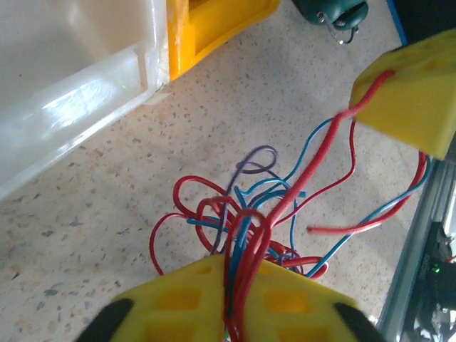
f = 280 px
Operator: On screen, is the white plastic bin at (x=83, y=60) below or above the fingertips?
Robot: above
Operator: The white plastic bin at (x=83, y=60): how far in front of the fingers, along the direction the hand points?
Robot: approx. 0.085 m
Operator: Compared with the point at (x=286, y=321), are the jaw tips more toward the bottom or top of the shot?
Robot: top
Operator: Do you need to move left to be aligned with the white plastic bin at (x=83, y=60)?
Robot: yes
